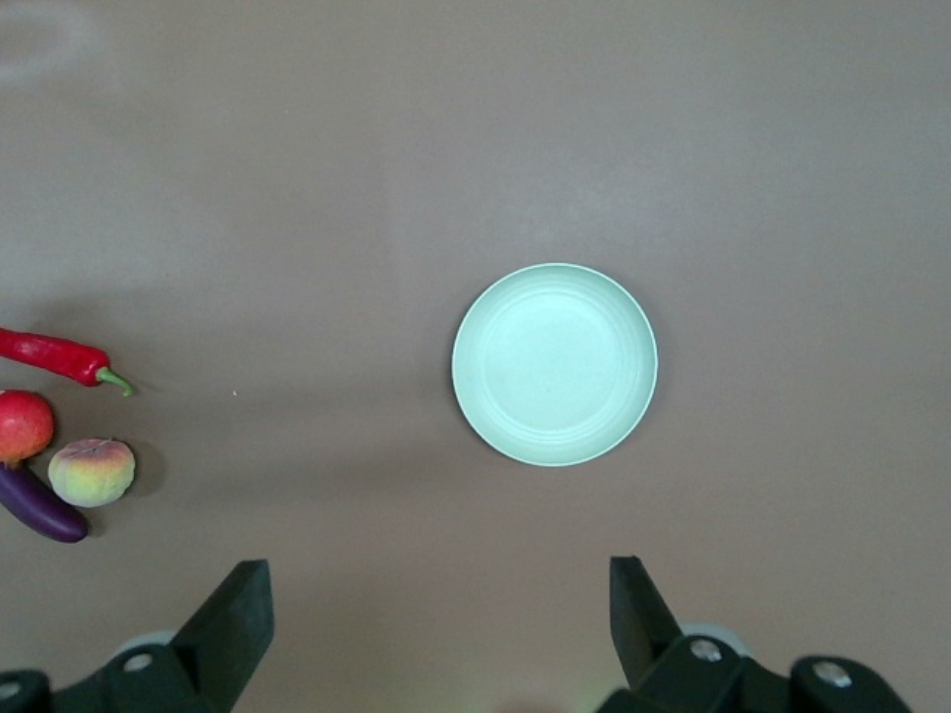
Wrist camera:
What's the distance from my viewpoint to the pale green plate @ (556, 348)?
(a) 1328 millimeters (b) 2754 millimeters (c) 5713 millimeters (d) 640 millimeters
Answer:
d
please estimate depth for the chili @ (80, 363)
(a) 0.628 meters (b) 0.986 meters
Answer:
a
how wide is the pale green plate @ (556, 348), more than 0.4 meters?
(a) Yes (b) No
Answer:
b
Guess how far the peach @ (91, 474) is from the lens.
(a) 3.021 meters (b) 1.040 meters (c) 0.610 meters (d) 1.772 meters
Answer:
c
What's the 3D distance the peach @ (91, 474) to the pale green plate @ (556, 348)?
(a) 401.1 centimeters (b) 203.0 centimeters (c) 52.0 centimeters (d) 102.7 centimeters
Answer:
c
